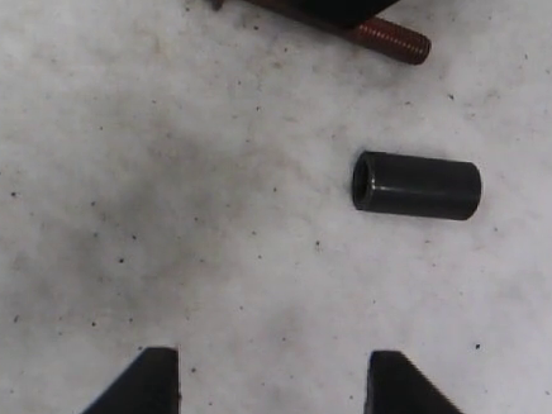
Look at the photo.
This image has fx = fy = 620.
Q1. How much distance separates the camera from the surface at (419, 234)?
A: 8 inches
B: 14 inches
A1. A: 8 inches

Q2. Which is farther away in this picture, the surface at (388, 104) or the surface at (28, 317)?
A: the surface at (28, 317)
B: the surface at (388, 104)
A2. B: the surface at (388, 104)

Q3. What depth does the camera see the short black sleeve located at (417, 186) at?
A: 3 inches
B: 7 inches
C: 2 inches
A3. B: 7 inches

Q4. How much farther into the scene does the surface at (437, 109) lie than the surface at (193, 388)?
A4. 1 inch

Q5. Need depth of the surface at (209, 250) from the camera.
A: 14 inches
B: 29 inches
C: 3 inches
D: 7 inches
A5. D: 7 inches

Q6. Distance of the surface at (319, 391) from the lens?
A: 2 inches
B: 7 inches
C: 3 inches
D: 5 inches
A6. B: 7 inches

